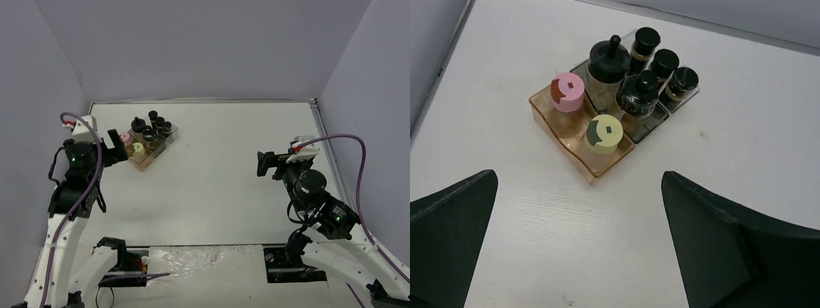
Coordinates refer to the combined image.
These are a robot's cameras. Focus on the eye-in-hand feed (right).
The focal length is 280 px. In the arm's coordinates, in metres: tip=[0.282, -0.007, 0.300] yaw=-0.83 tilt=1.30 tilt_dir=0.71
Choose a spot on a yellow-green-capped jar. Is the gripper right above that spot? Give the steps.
Yellow-green-capped jar: at (605, 133)
Going straight down, the gripper lands at: (560, 233)
Offset right in the image ≈ 0.047 m
Offset up in the image ≈ 0.112 m
Image right, in the arm's axes = (cos(yaw), sin(yaw)) = (cos(-0.83), sin(-0.83)) = (0.675, -0.738)
Image up, in the arm's axes = (-sin(yaw), cos(yaw)) = (0.738, 0.675)
Move = offset right × image right + offset up × image up = 0.047 × (0.675, -0.738) + 0.112 × (0.738, 0.675) = (0.114, 0.041) m
New position = tip + move = (0.282, -0.007) + (0.114, 0.041) = (0.396, 0.034) m
Distance to move = √(0.114² + 0.041²) = 0.121 m
Lined up (within 0.02 m)? 0.121 ≥ 0.02, so no
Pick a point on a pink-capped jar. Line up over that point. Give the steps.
Pink-capped jar: at (567, 92)
Going straight down, the gripper lands at: (560, 233)
Offset right in the image ≈ -0.003 m
Offset up in the image ≈ 0.173 m
Image right, in the arm's axes = (cos(yaw), sin(yaw)) = (cos(-0.83), sin(-0.83)) = (0.675, -0.738)
Image up, in the arm's axes = (-sin(yaw), cos(yaw)) = (0.738, 0.675)
Move = offset right × image right + offset up × image up = -0.003 × (0.675, -0.738) + 0.173 × (0.738, 0.675) = (0.126, 0.119) m
New position = tip + move = (0.282, -0.007) + (0.126, 0.119) = (0.408, 0.112) m
Distance to move = √(0.126² + 0.119²) = 0.173 m
Lined up already (within 0.02 m)? 0.173 ≥ 0.02, so no
